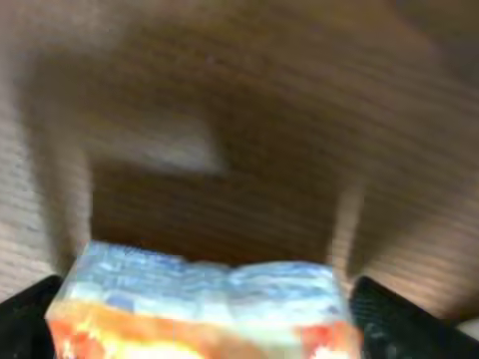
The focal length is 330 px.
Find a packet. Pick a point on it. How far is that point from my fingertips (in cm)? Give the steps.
Where the fingertips would meet: pixel (203, 294), depth ≈ 9.5 cm
Packet: pixel (200, 309), depth ≈ 7.6 cm
Forward = object depth − fingertip depth = 7.6 − 9.5 = -1.9 cm
Right of the fingertips ≈ -0.1 cm
Down from the fingertips ≈ -0.3 cm
Straight-line distance = √(forward² + right² + down²) = √((-1.9)² + (-0.1)² + (-0.3)²) = 1.9 cm
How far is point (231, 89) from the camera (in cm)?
7.8
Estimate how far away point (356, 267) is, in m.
0.100
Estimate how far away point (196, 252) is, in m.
0.096
